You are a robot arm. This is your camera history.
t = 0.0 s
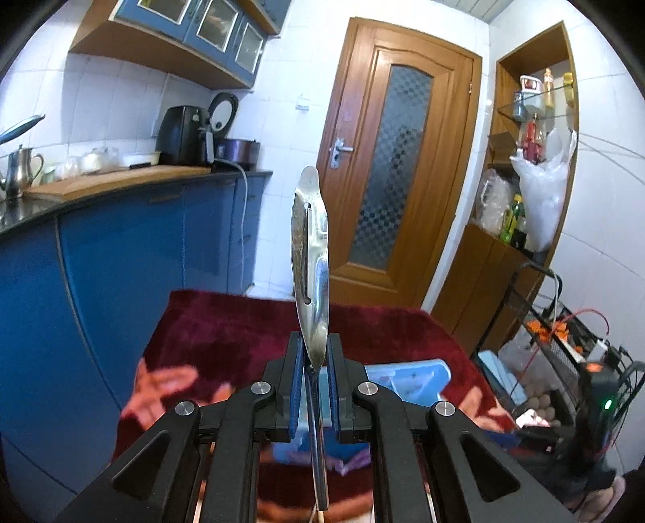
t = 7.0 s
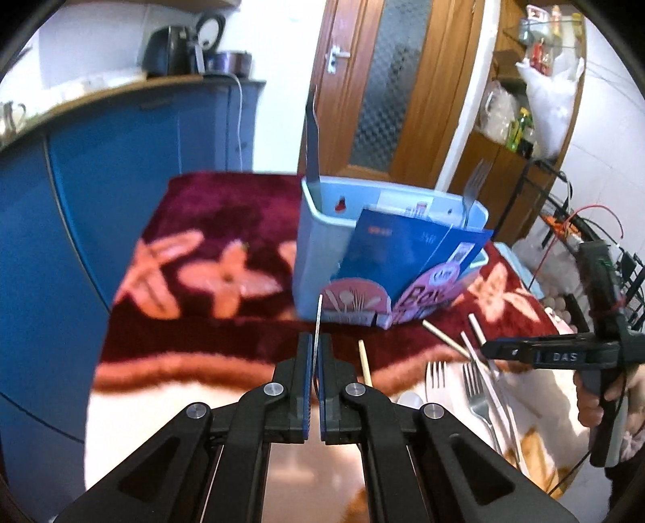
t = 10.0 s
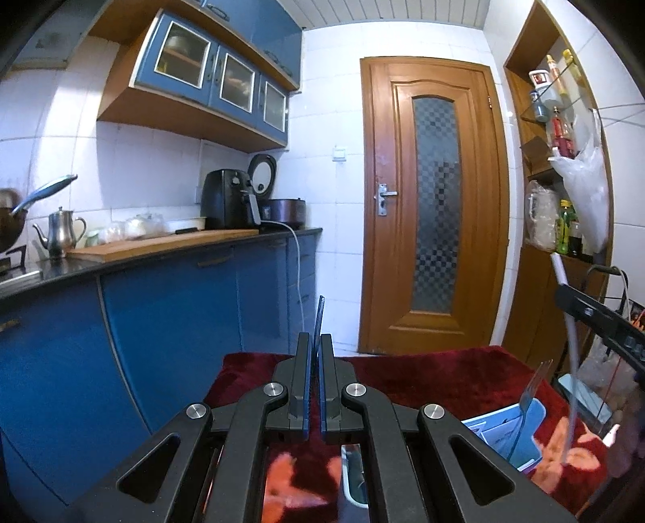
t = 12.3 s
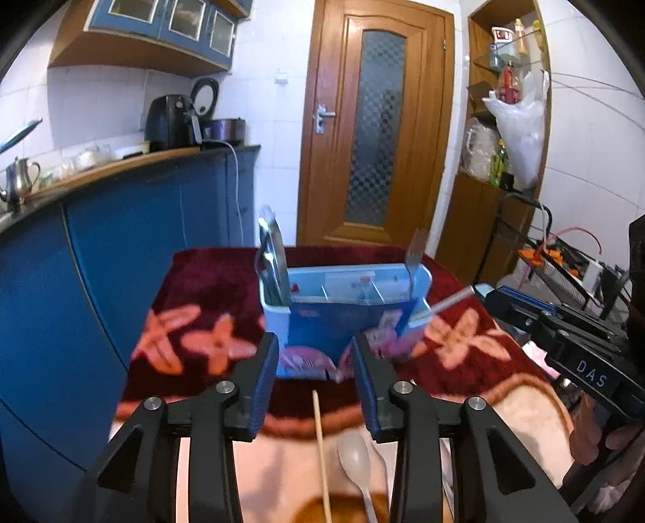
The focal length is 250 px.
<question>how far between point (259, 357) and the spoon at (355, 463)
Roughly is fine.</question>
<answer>0.17 metres</answer>
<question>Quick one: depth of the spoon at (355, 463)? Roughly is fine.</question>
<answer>0.17 metres</answer>
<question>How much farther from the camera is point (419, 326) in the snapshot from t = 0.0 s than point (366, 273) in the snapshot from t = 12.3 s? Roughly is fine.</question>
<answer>0.24 metres</answer>
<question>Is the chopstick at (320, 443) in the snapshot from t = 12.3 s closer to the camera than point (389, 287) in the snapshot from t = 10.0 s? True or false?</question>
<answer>True</answer>
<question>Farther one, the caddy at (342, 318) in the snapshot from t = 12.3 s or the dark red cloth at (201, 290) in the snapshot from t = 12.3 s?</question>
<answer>The dark red cloth</answer>
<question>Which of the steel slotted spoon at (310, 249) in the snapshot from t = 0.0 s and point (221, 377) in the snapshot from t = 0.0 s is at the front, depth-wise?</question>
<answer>The steel slotted spoon at (310, 249) in the snapshot from t = 0.0 s</answer>
